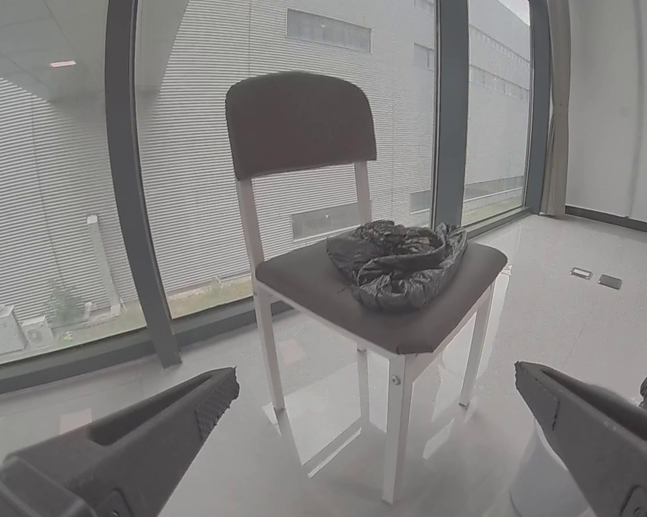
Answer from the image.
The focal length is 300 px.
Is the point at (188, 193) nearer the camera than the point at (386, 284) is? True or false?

False

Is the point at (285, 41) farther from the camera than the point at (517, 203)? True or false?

False

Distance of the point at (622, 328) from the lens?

Approx. 0.811 meters

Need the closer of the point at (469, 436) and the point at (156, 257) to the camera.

The point at (469, 436)

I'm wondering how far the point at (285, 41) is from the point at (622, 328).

Approx. 1.725 meters

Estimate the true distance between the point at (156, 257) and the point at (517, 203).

Approx. 2.737 meters

